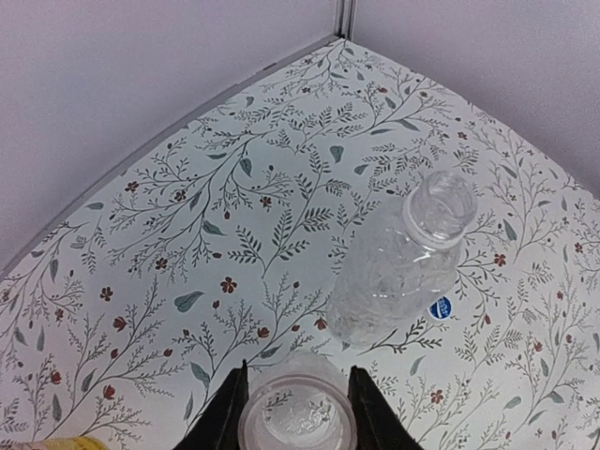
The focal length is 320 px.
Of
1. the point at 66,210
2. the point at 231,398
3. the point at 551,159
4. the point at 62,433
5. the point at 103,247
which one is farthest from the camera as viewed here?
the point at 551,159

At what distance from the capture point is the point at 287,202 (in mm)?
368

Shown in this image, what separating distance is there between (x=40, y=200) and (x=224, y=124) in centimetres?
28.4

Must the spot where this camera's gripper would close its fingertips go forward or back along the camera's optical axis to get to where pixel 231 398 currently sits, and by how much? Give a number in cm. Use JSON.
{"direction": "back", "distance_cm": 2.1}

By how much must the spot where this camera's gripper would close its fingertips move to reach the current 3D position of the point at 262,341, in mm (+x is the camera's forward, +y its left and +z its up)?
(193, 33, -62)

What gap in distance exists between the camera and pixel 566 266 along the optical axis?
0.322m

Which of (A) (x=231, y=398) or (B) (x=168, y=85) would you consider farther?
(B) (x=168, y=85)

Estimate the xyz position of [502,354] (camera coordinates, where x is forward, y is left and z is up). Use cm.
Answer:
(27.2, -21.8, -14.2)

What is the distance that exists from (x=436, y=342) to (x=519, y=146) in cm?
36.8

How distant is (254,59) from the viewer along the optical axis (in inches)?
19.93

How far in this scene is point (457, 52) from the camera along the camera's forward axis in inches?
19.27

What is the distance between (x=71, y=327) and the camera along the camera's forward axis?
11.11 inches

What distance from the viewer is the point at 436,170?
399mm

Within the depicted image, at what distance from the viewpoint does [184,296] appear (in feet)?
1.010

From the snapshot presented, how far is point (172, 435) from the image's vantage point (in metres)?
0.235

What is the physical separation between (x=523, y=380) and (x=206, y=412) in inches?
13.74

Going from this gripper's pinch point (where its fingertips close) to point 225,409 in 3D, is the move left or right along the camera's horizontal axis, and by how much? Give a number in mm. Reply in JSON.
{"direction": "left", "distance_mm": 18}

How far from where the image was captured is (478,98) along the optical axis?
51.8 centimetres

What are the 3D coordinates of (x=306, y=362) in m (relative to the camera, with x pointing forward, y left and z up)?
(0.277, -0.008, -0.131)

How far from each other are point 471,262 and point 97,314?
422 millimetres

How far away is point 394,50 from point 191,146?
0.461 meters

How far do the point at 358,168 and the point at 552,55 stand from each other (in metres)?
0.398

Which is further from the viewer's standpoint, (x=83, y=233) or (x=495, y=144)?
(x=495, y=144)

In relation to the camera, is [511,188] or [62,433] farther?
[511,188]

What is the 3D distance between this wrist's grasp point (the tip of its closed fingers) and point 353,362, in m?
0.207

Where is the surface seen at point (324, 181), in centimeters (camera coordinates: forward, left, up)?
(38.5, -3.4, 4.8)

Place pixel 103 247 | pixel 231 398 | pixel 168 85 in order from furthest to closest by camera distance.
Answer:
pixel 168 85, pixel 103 247, pixel 231 398
